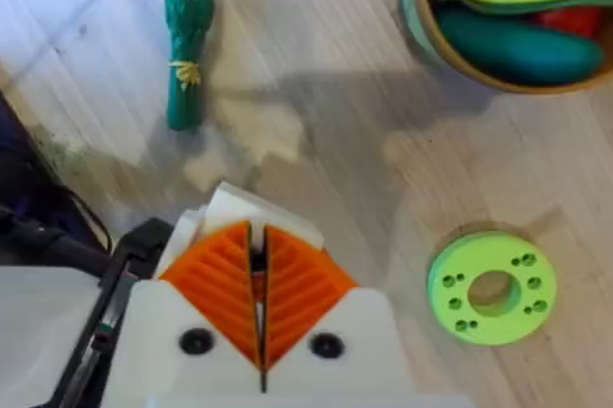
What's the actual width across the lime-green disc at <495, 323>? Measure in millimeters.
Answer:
about 91 mm
